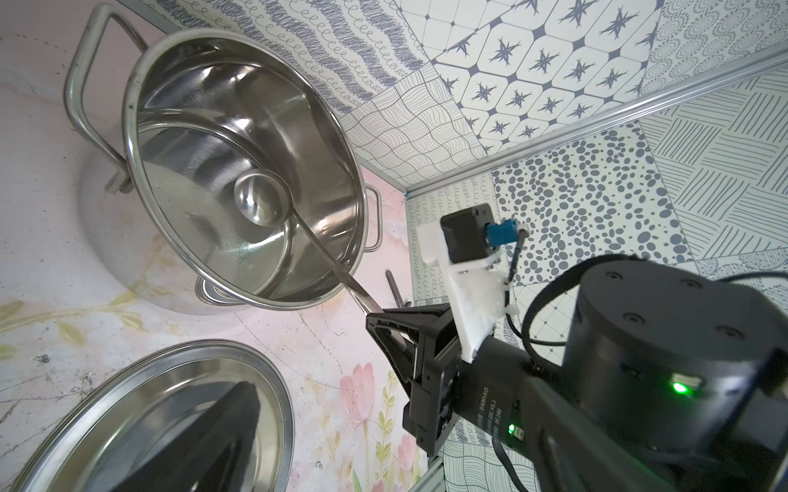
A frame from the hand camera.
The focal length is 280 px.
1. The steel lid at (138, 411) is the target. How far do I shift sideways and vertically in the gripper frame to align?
24.9 centimeters to the left / 17.8 centimeters down
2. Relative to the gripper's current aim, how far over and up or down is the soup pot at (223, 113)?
22.4 centimeters to the left / 6.2 centimeters up
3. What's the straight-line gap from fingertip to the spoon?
Approximately 31.4 centimeters
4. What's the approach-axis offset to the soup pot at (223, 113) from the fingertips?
Approximately 34.4 centimeters
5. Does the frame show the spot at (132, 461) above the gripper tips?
No
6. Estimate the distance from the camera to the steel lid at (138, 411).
Approximately 27.4 centimeters
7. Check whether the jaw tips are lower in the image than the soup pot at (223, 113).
Yes
